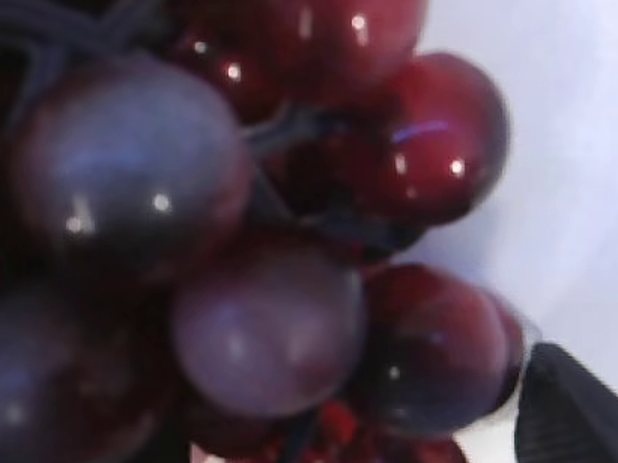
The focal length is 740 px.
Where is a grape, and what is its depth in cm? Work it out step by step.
Position in the image: (266, 323)
Edge pixels: (204, 394), (337, 262)
Apparent size = sqrt((337 - 204)**2 + (394 - 262)**2) = 187 px
True size ~ 1.6 cm
Distance from the camera = focal length * true size / apparent size = 740 * 1.6 / 187 = 6.3 cm
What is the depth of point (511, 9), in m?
0.093
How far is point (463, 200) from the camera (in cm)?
7.8
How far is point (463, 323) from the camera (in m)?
0.079
